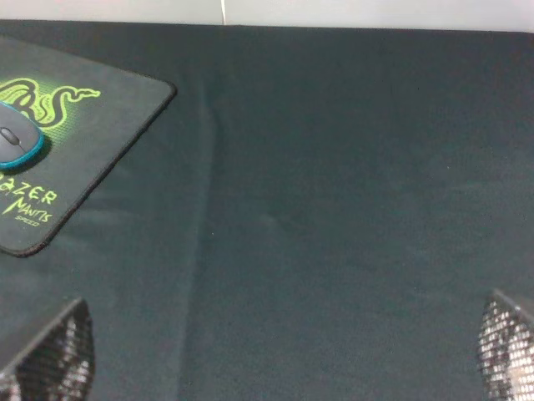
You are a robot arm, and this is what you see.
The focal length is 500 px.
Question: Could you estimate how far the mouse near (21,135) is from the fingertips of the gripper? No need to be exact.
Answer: Approximately 44 centimeters.

